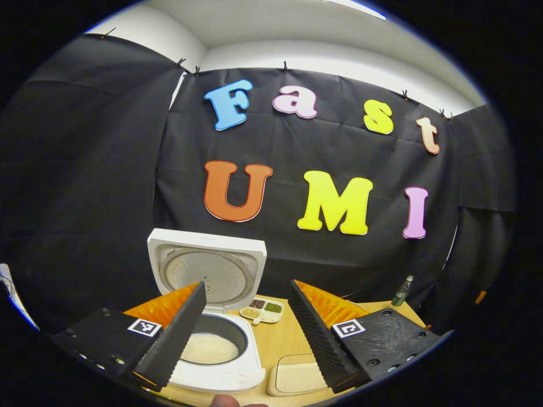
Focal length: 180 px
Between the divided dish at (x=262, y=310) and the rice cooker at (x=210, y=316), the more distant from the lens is the divided dish.
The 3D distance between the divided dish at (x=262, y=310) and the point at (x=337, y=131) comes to 936 millimeters.
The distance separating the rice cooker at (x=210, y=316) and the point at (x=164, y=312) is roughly 370 millimeters.
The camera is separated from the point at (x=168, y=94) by 688 millimeters.
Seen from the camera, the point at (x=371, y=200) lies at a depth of 769 millimeters.
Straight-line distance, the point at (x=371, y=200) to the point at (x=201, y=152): 864 millimeters.
